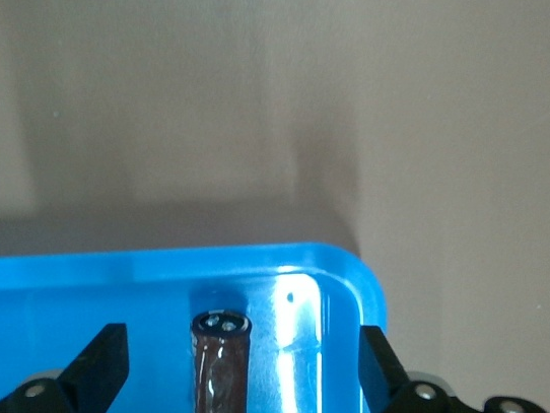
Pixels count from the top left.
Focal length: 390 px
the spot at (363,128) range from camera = 19.7 cm
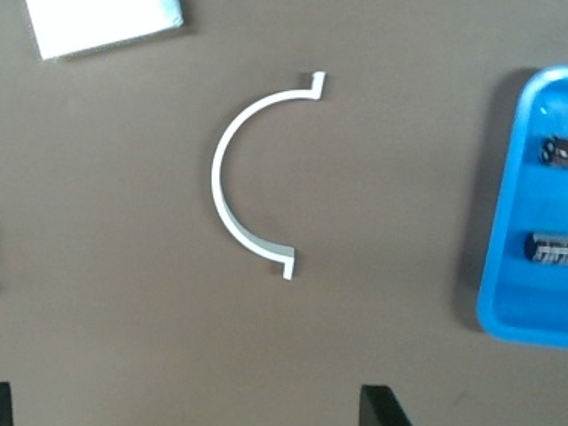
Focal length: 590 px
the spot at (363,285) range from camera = 61.1 cm
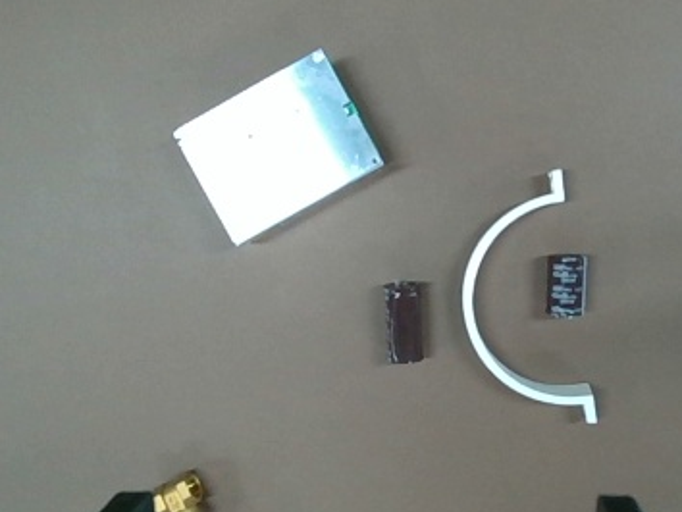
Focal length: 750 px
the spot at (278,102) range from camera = 56.6 cm
